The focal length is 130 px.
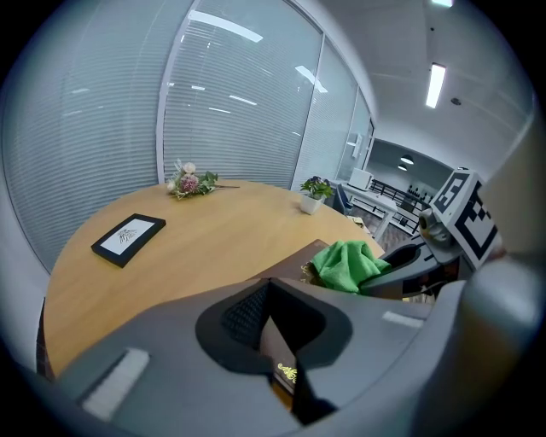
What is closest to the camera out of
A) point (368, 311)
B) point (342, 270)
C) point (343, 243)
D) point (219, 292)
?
point (368, 311)

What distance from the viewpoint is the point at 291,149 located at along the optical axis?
1067 mm

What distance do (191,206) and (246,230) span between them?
0.213 meters

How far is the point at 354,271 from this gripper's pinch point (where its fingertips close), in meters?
0.107

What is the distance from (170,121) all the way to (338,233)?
0.895 meters

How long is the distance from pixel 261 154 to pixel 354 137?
2075mm

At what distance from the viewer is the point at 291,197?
0.655 metres

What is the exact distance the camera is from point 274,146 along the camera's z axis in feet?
3.085

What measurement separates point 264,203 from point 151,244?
392mm

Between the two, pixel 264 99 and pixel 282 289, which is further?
pixel 264 99

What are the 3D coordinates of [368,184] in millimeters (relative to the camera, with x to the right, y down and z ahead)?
(1441, -474, 1610)

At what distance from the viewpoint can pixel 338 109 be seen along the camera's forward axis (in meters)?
1.219

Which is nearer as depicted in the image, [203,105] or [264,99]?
[203,105]

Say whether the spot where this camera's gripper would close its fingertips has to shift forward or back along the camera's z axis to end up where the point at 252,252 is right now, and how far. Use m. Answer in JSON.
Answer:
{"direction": "forward", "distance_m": 0.150}

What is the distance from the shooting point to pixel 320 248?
0.237m

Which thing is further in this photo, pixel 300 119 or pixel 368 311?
pixel 300 119

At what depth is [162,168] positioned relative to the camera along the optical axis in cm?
52.2

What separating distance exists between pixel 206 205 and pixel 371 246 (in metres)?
0.576

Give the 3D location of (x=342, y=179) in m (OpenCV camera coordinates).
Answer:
(1.376, -0.712, 2.228)

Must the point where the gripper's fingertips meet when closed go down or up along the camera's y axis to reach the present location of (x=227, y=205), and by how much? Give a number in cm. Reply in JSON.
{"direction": "up", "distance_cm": 9.3}

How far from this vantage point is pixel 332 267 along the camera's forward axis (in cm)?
15.2

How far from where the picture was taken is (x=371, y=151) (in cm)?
310.2

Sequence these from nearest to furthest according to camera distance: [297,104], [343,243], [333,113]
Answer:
1. [343,243]
2. [297,104]
3. [333,113]

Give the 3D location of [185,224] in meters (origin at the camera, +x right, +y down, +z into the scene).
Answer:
(-0.214, 0.021, 0.290)

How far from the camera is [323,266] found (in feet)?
0.522

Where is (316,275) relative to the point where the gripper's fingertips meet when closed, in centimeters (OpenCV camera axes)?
(6.0, 3.4, 6.6)

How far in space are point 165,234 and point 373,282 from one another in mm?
384
